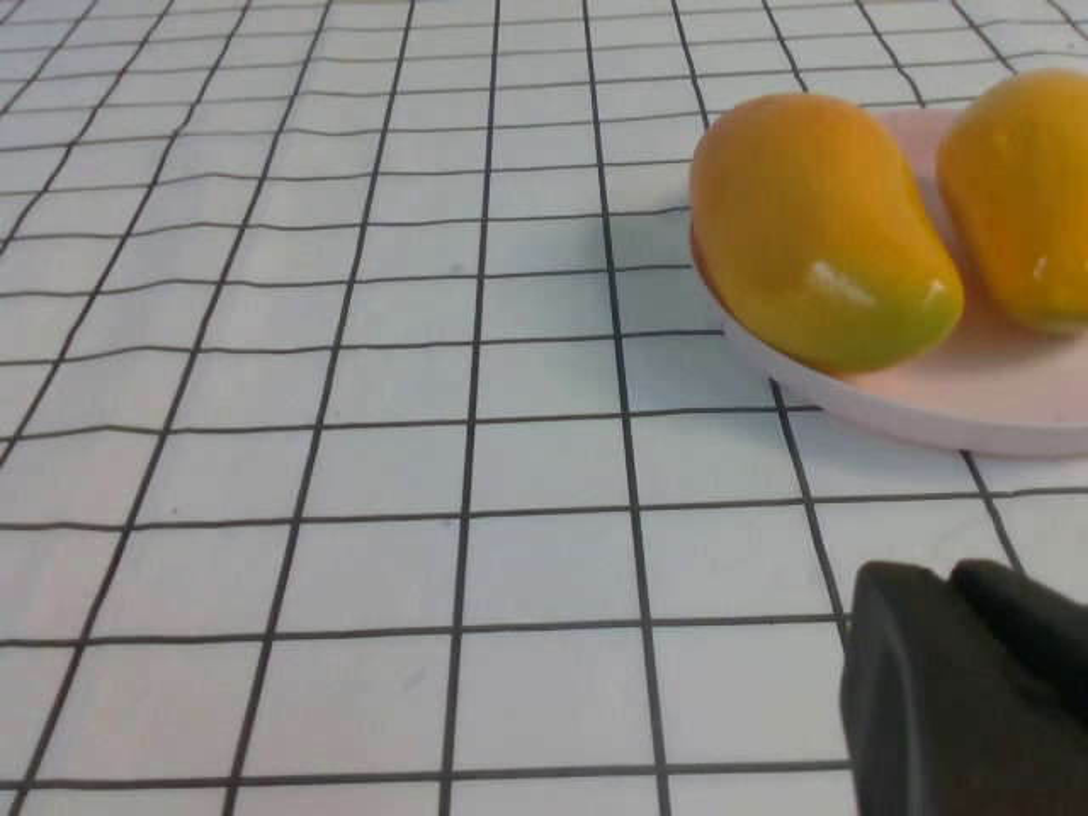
need width of the mango at (825, 255)

Edge to edge, the mango at (825, 255) spans 6.5 centimeters.

Estimate the true distance between the pink plate at (1003, 390) and the mango at (825, 255).

The estimated distance from the mango at (825, 255) to the pink plate at (1003, 390) is 7.8 centimeters.

